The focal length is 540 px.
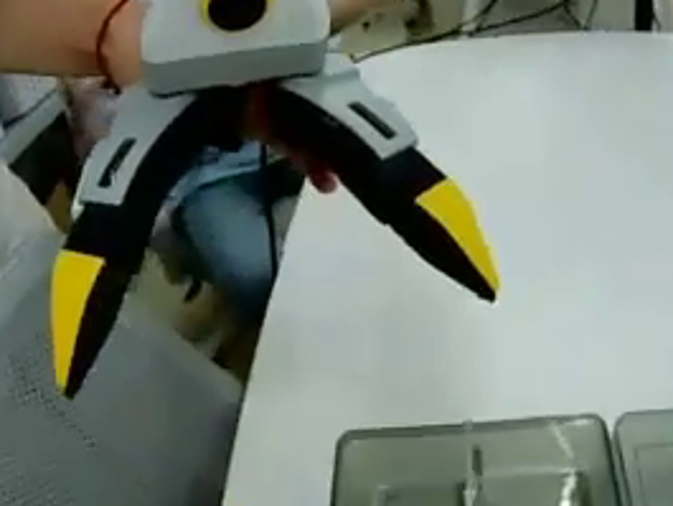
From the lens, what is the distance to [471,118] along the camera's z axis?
0.51 m

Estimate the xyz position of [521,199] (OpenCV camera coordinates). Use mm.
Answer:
(138, -43, 390)

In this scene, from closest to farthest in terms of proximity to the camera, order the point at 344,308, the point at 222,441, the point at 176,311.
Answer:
the point at 222,441
the point at 344,308
the point at 176,311

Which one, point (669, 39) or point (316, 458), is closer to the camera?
point (316, 458)

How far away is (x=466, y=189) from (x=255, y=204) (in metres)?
0.62

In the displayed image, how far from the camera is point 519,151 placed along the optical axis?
443 mm

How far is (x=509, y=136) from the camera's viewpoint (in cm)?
46.9

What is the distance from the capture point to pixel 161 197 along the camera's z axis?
0.719 ft

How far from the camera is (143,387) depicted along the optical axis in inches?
11.15

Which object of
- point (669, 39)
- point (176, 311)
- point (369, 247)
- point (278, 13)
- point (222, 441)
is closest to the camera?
point (278, 13)

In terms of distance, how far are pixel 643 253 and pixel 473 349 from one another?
0.14 metres

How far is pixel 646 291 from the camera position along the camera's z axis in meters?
0.29

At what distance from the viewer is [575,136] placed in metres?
0.44

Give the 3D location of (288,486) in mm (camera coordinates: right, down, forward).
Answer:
(-29, 119, 261)

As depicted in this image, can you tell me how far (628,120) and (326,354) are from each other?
360 millimetres

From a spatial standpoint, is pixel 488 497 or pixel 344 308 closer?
pixel 488 497

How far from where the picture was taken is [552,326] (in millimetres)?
291

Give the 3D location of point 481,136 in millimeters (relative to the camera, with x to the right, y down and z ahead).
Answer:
(129, -111, 478)

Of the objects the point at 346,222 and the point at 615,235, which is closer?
the point at 615,235

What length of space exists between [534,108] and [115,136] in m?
0.42

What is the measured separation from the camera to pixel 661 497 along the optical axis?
0.562 ft

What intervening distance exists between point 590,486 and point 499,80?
1.597 feet

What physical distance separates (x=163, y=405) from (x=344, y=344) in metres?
0.12
